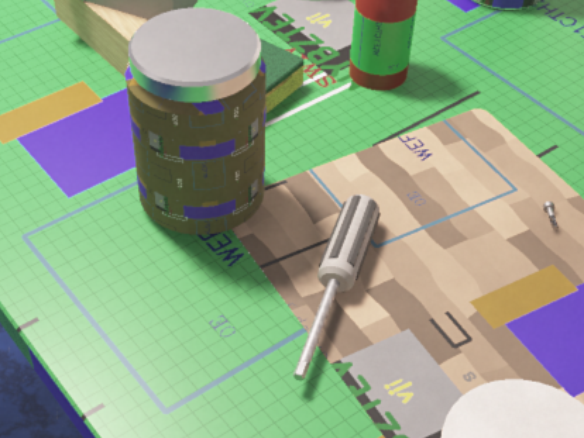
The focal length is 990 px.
Prompt: what depth is the bottle at <384, 20> at
Report lengths in meters.
Response: roughly 0.727 m

Prompt: camera to the screwdriver at <340, 265> distance pls
Report lengths in meters.
Response: roughly 0.608 m

Prompt: Which would the camera see as farther away: pixel <471, 41> or pixel <548, 321>?
Response: pixel <471, 41>

Prompt: What's the distance between the screwdriver at <340, 265> and pixel <548, 321>? Report lengths in meters.
Response: roughly 0.132 m

Prompt: Check: pixel <243, 209> nearer than 0.33 m to camera? Return a boolean.
Response: false

Prompt: In three-dimensional space, how far apart are the bottle at <384, 20> and pixel <330, 396>? Report lengths in meters.
Response: roughly 0.297 m

Prompt: Depth estimate for pixel <330, 396>, please. Report lengths in meters.
Response: roughly 0.568 m

Prompt: How far is pixel <452, 210> from pixel <243, 209>? Report lengths in meters.
Response: roughly 0.145 m

